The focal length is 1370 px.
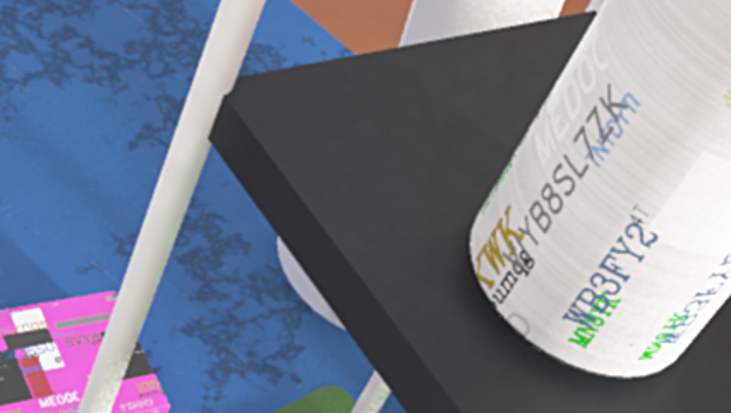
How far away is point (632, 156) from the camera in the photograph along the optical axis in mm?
311

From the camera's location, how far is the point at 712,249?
0.320 metres

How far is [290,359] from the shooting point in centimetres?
69.9

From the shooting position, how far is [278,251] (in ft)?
2.436

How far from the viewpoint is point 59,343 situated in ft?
2.032

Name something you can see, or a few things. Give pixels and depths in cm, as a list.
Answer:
- can (702, 110): 29.6 cm
- box (33, 384): 59.9 cm

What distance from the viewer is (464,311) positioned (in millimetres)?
357

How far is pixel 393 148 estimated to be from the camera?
1.291ft

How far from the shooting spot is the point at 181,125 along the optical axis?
0.394m
